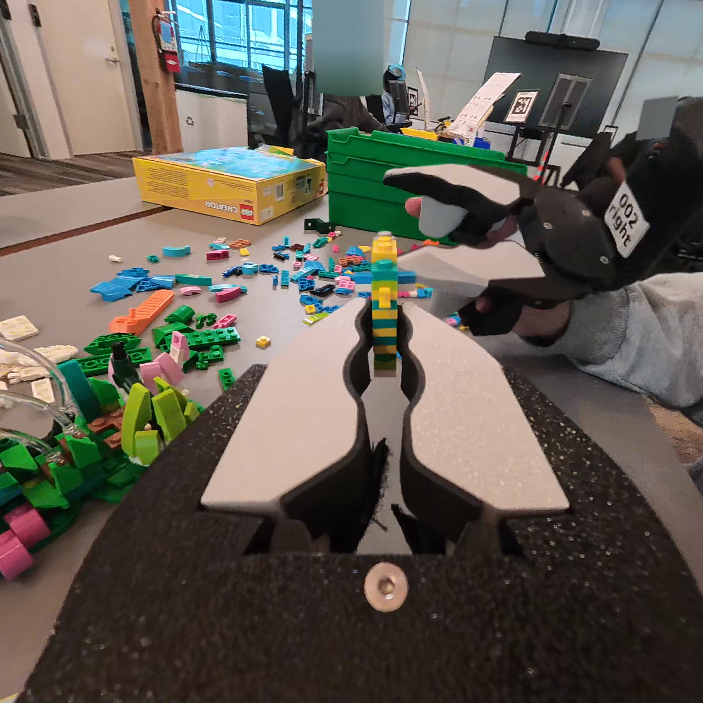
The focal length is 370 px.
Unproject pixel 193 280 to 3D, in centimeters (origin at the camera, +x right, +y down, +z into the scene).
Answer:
(-14.6, -6.9, 35.8)

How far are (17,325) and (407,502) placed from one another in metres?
0.310

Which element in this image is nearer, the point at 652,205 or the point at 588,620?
the point at 588,620

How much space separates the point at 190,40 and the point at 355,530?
664.7cm

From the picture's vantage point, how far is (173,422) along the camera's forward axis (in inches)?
6.55

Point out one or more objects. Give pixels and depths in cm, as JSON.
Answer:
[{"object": "grey table", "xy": [63, 288], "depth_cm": 33.3}]

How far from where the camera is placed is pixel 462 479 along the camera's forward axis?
6.7 centimetres

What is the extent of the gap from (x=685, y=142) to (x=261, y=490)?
0.229m

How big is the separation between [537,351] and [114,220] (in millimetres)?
525

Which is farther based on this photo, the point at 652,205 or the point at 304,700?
the point at 652,205

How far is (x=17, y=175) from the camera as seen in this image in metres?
3.112

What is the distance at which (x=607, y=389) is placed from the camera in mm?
287

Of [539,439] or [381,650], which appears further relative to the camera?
[539,439]

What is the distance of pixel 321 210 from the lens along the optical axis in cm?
64.5

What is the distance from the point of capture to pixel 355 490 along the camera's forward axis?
74mm

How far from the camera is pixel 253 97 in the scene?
4496 mm

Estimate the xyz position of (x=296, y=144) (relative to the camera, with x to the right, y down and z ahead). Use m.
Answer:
(-0.287, -1.146, 1.988)

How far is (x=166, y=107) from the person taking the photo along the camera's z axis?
3.103 metres
